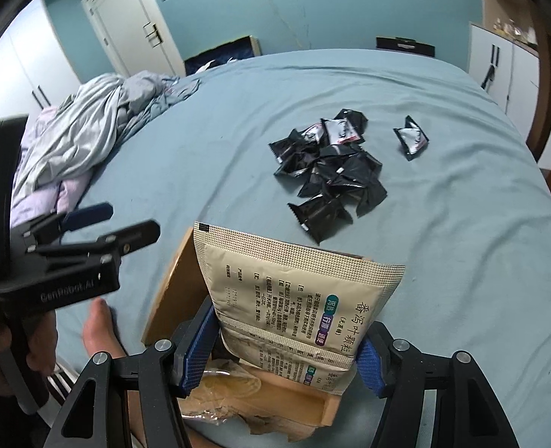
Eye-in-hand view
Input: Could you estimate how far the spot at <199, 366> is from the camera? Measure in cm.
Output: Around 7.3 cm.
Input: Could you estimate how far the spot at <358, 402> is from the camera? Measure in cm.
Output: Around 15.6 cm.
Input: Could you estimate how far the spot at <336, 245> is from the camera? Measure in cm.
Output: Around 25.5 cm.
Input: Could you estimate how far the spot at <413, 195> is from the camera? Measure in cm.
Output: Around 26.5 cm.
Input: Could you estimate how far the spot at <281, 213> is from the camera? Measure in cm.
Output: Around 29.8 cm.
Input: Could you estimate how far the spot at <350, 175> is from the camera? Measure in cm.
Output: Around 26.9 cm.
